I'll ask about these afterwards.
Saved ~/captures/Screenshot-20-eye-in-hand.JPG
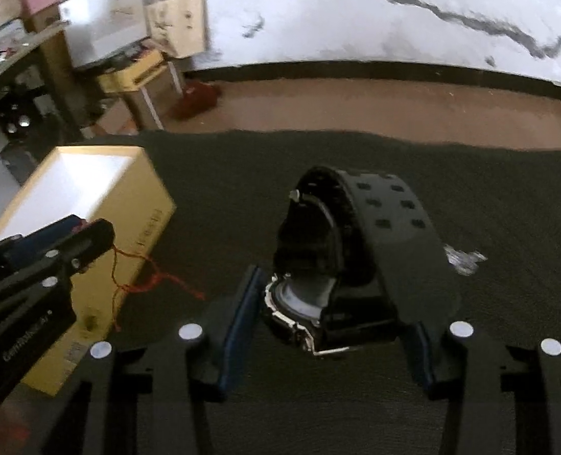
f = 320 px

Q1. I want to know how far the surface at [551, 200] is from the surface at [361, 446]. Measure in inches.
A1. I get 14.7 inches.

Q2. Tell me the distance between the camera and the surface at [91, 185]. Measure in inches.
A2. That's 18.9 inches.

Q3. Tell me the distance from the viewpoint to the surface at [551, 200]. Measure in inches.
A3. 11.7 inches.

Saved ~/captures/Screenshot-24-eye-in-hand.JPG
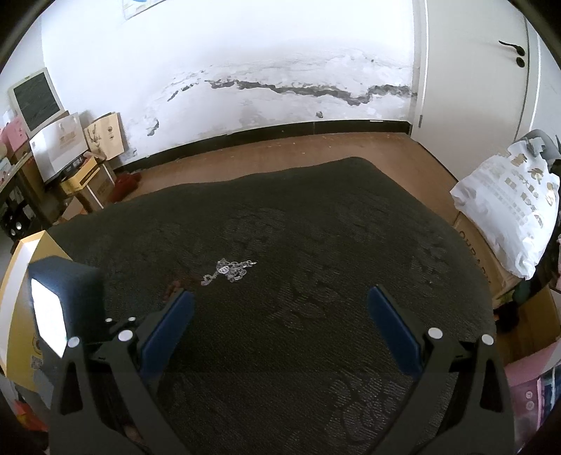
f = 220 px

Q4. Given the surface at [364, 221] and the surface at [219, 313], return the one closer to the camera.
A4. It's the surface at [219, 313].

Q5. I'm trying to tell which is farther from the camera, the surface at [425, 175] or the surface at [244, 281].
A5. That would be the surface at [425, 175].

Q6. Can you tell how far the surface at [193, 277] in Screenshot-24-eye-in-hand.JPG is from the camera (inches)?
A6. That's 10.0 inches.

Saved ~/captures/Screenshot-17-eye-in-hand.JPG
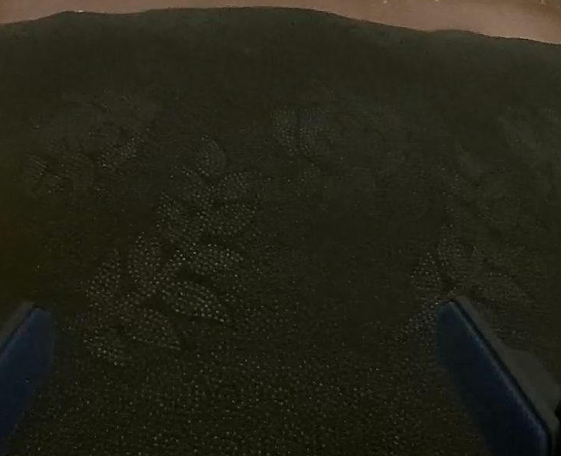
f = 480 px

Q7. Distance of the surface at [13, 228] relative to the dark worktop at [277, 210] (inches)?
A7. I'd say 5.8 inches.

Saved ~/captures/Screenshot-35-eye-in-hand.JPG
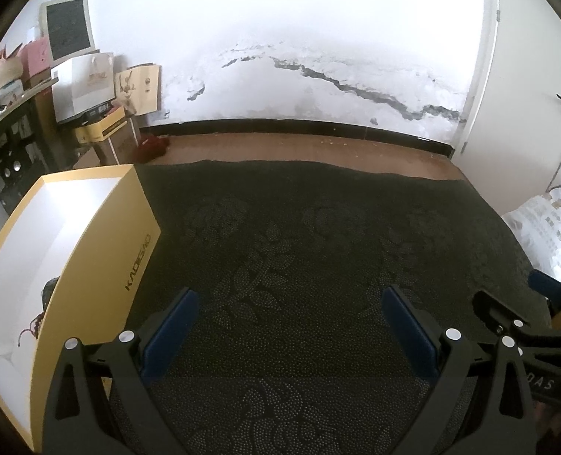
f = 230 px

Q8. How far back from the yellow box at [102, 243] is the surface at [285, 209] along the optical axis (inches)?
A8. 6.2 inches.

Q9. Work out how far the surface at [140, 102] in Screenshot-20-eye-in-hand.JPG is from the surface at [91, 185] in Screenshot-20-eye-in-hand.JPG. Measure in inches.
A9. Just about 40.3 inches.

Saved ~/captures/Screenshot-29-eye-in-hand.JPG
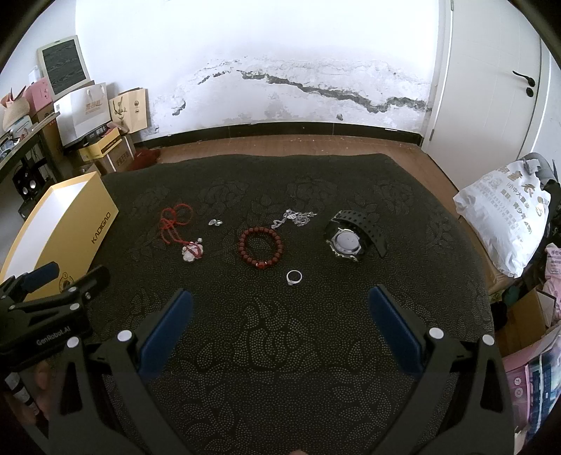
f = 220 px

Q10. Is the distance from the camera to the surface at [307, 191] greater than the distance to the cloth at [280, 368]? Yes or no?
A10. Yes.

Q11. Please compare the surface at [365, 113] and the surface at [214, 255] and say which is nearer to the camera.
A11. Going with the surface at [214, 255].

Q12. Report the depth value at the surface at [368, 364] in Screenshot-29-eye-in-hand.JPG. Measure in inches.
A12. 7.3 inches, roughly.

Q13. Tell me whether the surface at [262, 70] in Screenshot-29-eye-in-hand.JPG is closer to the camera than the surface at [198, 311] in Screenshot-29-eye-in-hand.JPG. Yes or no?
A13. No.

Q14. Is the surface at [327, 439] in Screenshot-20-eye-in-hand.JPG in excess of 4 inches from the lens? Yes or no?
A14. Yes.

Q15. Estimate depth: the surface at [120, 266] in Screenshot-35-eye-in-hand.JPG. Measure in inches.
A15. Maybe 7.3 inches.

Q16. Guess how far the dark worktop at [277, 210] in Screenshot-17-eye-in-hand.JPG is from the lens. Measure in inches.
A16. About 10.1 inches from the camera.

